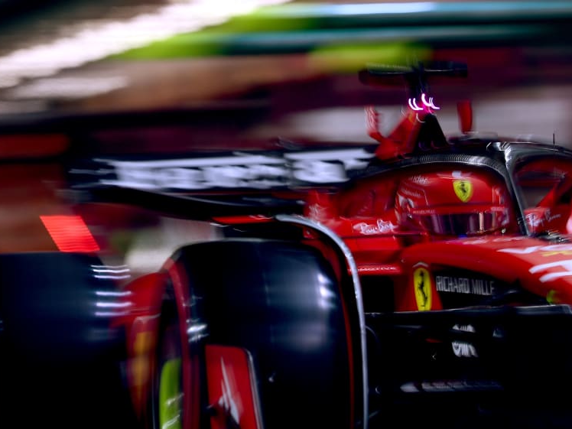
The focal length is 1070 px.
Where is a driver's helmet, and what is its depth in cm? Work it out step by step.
Pixel: (453, 203)
Opposite edges: (394, 201), (509, 206)
Apparent size = √((509 - 394)² + (206 - 201)²) = 115 px
True size ≈ 30.1 cm
Distance = focal length × true size / apparent size = 1070 × 30.1 / 115 = 280.1 cm
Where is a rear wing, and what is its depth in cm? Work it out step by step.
Pixel: (217, 180)
Opposite edges: (70, 189), (368, 164)
Apparent size = √((368 - 70)² + (189 - 164)²) = 299 px
True size ≈ 73.7 cm
Distance = focal length × true size / apparent size = 1070 × 73.7 / 299 = 263.7 cm
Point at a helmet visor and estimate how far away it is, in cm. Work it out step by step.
Pixel: (464, 222)
Opposite edges: (421, 224), (507, 221)
Apparent size = √((507 - 421)² + (224 - 221)²) = 86 px
True size ≈ 22.4 cm
Distance = focal length × true size / apparent size = 1070 × 22.4 / 86 = 278.7 cm
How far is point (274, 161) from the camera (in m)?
2.886
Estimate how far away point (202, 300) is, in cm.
218.6
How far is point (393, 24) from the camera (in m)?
3.492
